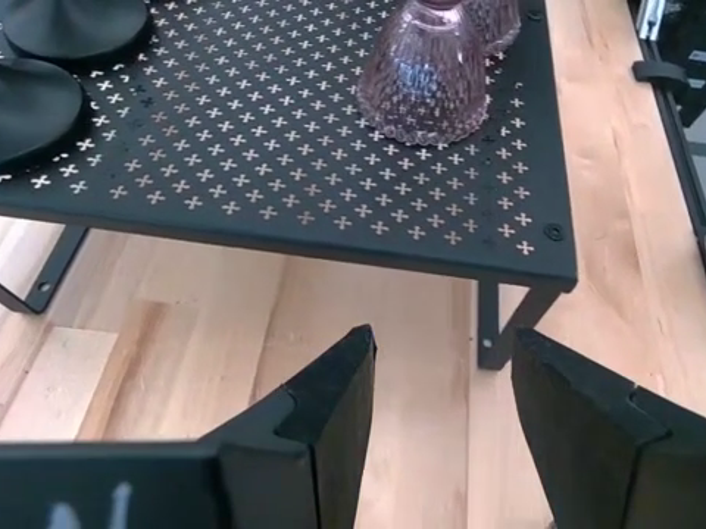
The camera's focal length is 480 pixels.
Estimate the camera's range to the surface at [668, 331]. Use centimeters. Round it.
33 centimetres, roughly.
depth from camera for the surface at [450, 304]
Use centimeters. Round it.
Maybe 34 centimetres.
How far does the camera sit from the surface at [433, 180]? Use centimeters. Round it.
About 22 centimetres.
